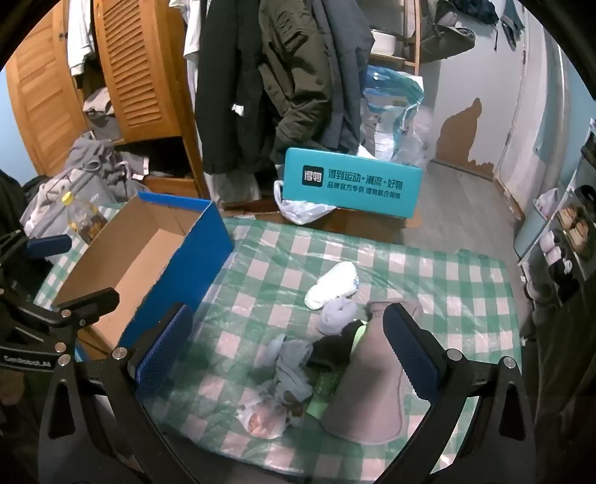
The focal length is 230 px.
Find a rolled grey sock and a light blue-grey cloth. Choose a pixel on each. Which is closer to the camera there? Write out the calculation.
Rolled grey sock: at (335, 315), depth ~ 29.4 cm
Light blue-grey cloth: at (292, 367), depth ~ 25.6 cm
Depths: 25.6 < 29.4
Closer to the camera: light blue-grey cloth
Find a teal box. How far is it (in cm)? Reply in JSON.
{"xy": [352, 182], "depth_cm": 52.5}
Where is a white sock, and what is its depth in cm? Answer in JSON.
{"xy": [332, 285], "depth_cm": 33.4}
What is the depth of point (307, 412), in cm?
23.7
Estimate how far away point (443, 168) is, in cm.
131.2
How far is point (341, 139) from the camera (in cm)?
52.6
